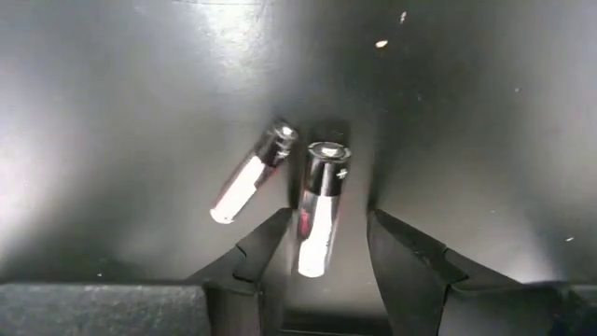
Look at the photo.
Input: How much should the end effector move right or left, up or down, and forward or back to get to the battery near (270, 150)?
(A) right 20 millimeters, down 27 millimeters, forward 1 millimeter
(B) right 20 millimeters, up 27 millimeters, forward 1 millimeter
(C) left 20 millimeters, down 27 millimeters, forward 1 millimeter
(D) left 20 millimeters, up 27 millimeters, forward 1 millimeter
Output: D
